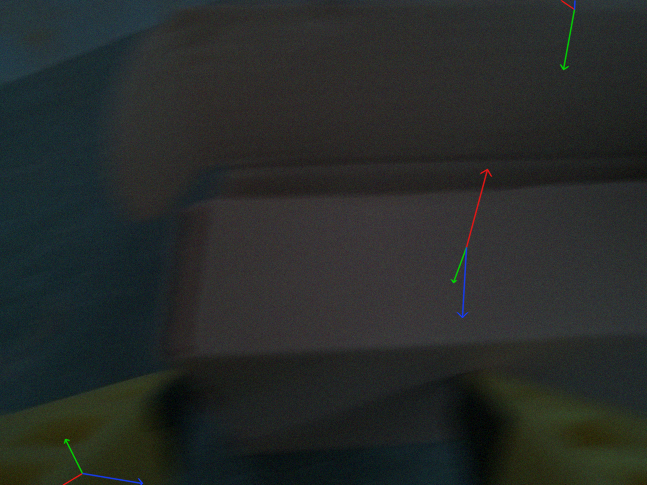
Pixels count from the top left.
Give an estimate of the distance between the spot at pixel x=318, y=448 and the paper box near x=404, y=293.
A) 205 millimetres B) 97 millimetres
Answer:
B) 97 millimetres
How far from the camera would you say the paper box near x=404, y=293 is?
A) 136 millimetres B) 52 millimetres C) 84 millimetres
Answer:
C) 84 millimetres
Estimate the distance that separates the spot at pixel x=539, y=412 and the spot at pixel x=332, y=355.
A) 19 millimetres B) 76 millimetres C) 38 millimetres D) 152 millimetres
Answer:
C) 38 millimetres
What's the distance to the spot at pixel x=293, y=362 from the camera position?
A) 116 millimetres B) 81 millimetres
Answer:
B) 81 millimetres
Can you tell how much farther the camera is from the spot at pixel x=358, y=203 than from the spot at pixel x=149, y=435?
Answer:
24 millimetres
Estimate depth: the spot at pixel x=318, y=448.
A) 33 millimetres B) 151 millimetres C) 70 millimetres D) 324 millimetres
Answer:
B) 151 millimetres
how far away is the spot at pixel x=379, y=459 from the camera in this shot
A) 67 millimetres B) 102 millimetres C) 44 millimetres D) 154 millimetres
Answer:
D) 154 millimetres
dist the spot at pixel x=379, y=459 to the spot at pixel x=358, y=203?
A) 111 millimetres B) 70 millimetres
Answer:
A) 111 millimetres
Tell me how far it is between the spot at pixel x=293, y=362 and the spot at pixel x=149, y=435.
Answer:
30 millimetres
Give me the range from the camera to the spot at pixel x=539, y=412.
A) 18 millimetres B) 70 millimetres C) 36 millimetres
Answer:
B) 70 millimetres
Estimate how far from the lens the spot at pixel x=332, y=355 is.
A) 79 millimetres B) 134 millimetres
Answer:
A) 79 millimetres
